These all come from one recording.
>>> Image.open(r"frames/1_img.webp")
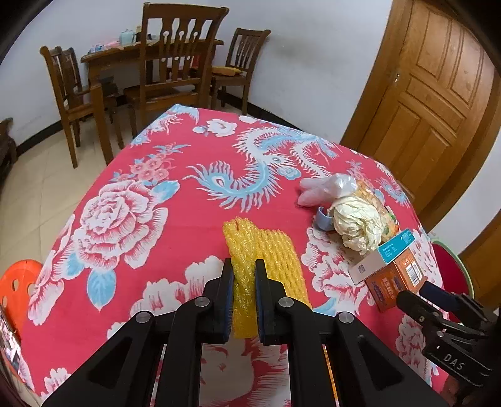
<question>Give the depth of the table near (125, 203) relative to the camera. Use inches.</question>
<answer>Roughly 7.2in.</answer>
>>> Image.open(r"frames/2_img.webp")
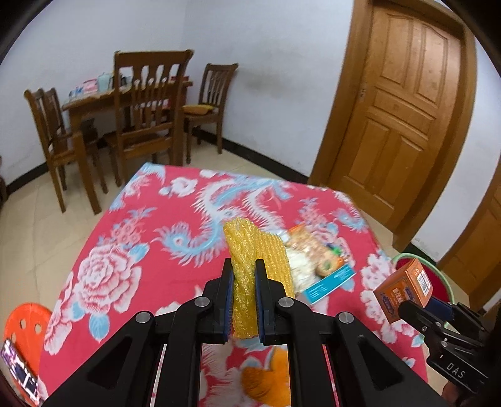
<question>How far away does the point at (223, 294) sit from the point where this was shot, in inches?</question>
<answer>Maybe 3.2in.</answer>
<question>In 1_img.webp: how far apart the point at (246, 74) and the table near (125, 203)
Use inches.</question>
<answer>Just about 66.9in.</answer>
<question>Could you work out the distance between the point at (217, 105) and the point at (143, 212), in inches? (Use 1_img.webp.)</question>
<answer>Just about 78.4in.</answer>
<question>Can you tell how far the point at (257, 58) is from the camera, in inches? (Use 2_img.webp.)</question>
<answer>I'd say 49.2in.</answer>
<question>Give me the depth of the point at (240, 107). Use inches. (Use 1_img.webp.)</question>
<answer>70.0in.</answer>
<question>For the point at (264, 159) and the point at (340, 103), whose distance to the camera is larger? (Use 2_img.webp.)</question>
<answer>The farther one is the point at (264, 159).</answer>
